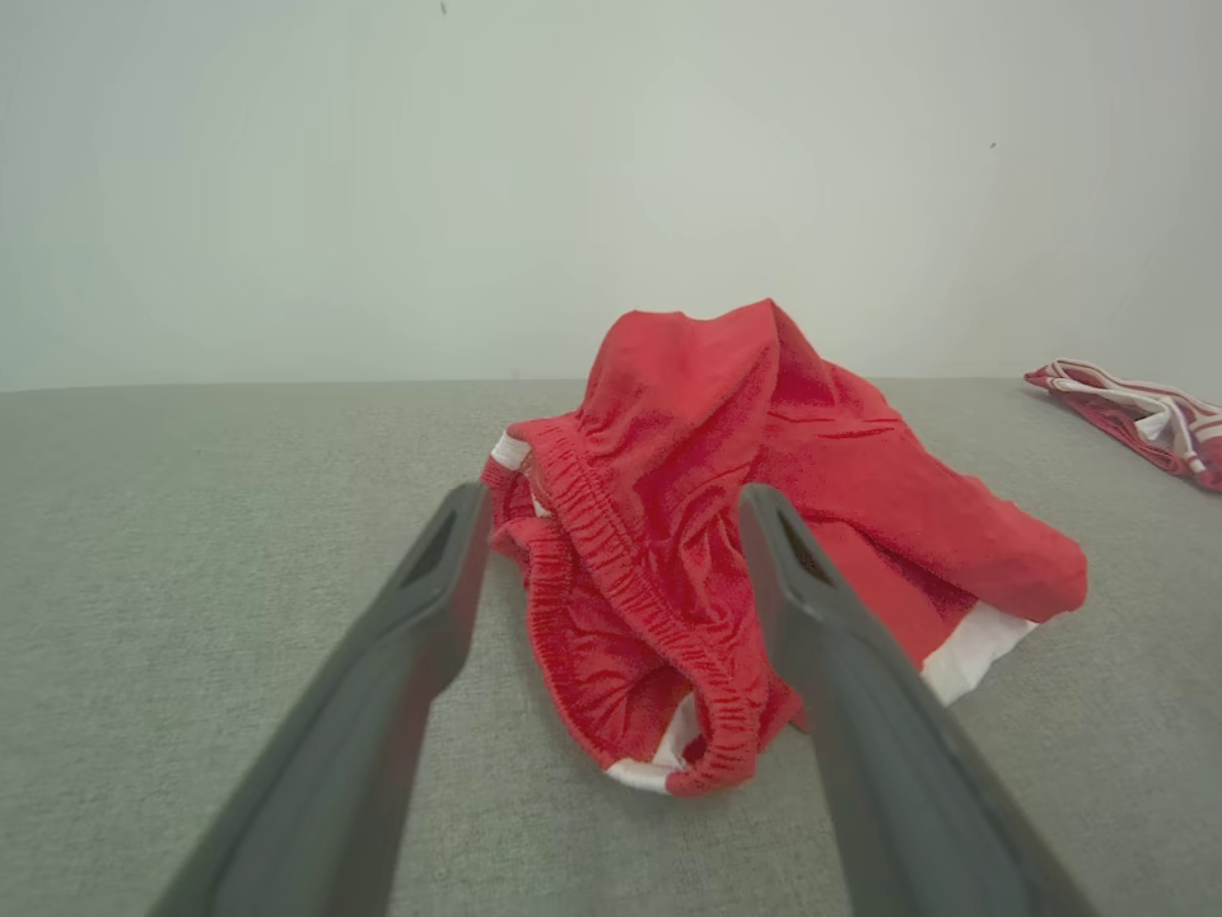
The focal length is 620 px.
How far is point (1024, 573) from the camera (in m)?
0.24
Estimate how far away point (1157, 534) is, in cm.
35.0
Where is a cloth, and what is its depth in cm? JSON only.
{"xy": [1183, 431], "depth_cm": 43.0}
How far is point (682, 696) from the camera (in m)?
0.20
